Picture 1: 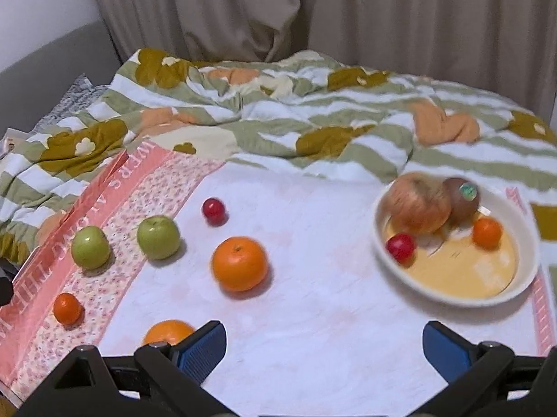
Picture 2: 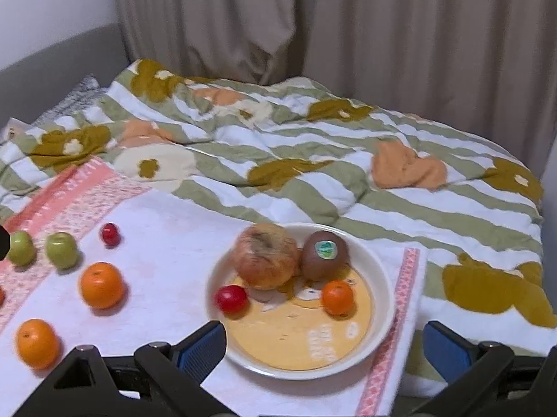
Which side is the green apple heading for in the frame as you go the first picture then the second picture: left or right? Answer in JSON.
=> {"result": "left"}
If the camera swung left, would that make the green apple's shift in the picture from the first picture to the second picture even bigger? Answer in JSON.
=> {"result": "no"}
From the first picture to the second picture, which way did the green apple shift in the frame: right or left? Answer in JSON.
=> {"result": "left"}
